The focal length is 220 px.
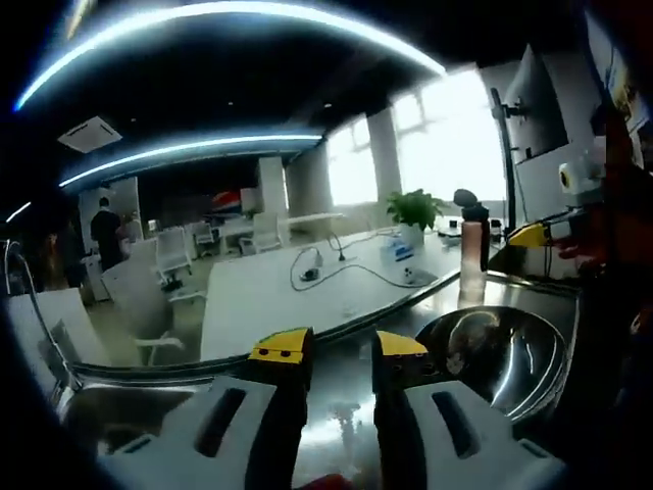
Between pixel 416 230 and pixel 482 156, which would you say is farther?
pixel 482 156

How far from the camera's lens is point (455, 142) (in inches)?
98.60

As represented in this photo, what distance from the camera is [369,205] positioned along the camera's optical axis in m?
4.263

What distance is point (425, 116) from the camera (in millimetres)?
2800

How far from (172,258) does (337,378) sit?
2903 mm

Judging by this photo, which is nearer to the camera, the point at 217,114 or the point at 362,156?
the point at 217,114

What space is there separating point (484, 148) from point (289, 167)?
5293 mm

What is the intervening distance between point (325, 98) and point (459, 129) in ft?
7.479

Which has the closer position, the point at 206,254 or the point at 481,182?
the point at 481,182

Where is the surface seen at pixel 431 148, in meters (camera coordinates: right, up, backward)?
(1.501, 1.320, -2.885)

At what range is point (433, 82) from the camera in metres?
2.455

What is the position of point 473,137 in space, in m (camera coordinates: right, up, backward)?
(1.894, 1.309, -2.237)

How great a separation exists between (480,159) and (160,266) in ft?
14.253

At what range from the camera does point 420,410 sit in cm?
4.4

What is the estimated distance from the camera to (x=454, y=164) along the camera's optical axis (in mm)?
2610

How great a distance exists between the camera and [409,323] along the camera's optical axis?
0.398 metres

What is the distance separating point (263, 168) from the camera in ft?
17.677

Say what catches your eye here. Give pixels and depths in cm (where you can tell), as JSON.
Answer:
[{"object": "cable", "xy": [370, 271]}, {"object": "plant", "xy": [413, 209], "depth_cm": 119.3}]
